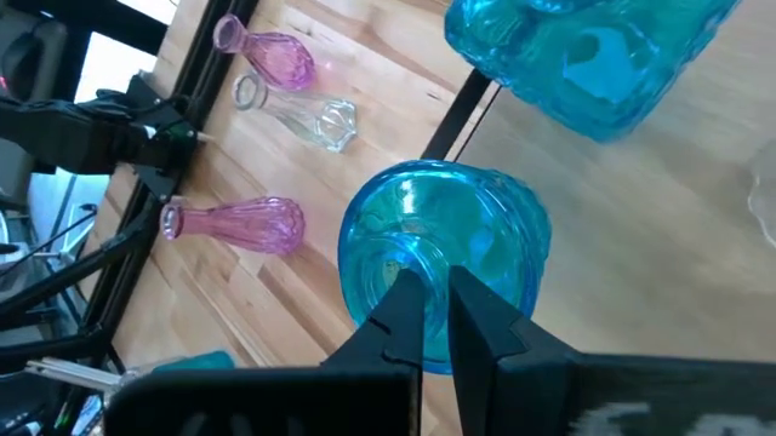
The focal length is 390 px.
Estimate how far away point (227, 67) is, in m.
0.555
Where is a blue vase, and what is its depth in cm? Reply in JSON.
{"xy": [491, 231], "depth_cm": 11.8}
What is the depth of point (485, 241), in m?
0.118
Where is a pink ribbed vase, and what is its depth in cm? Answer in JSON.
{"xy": [257, 224], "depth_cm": 43.1}
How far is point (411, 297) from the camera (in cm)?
8.5
